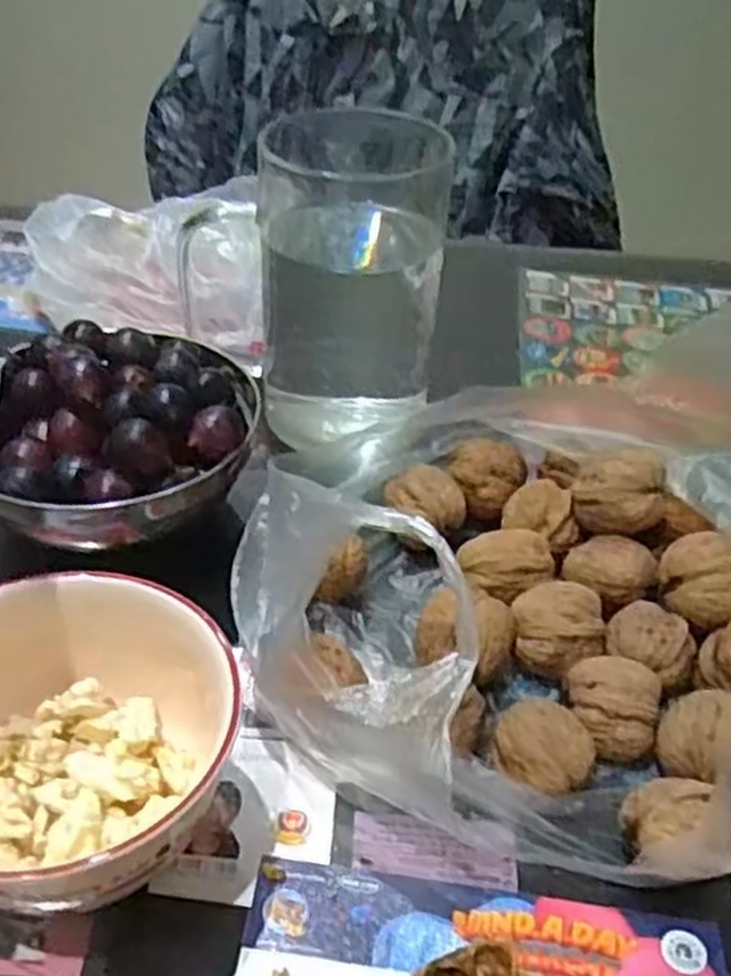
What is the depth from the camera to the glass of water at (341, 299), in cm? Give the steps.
Edge pixels: (344, 107), (333, 443)
Physical size parallel to the image plane ≈ 16.6 cm
Size in the image = √((344 − 333)² + (443 − 107)²) = 336 px
Focal length ≈ 900 px
Distance = focal length × physical size ÷ size in the image = 900 × 16.6 ÷ 336 = 44.5 cm
